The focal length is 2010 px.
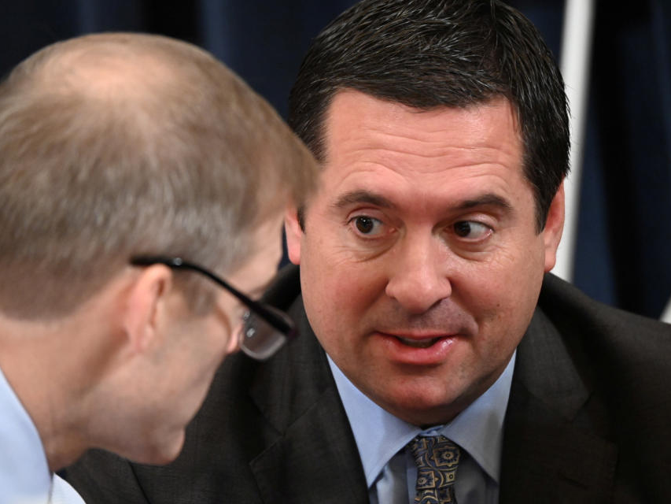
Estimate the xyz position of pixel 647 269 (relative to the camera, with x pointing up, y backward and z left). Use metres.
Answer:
(-0.06, -6.29, -0.98)

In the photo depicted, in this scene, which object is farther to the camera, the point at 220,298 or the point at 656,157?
the point at 656,157

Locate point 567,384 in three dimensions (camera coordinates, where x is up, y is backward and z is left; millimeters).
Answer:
(-221, -3350, -387)

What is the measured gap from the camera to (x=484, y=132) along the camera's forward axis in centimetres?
284

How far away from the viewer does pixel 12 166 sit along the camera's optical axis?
182 cm

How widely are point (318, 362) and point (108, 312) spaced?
147 cm

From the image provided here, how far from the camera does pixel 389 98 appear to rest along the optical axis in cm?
285

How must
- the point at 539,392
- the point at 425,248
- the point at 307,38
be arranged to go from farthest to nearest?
the point at 307,38 > the point at 539,392 > the point at 425,248

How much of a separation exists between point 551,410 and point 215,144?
4.84ft

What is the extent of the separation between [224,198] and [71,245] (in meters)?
0.17

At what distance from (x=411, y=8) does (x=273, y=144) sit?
1045 mm

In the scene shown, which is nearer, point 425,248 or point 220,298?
point 220,298

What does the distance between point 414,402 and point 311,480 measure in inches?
12.3

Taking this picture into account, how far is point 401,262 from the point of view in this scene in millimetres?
2733

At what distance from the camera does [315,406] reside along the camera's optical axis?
10.6 feet

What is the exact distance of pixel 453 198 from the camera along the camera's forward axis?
2752mm

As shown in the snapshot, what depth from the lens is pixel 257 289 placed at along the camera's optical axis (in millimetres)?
2070

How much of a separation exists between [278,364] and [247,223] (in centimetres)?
139

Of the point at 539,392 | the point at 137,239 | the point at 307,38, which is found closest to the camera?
the point at 137,239

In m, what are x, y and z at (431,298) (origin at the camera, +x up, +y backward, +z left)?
(-0.06, -2.69, -0.13)

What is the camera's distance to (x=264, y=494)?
308cm

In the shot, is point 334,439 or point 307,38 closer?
point 334,439

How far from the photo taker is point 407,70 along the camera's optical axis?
283 centimetres
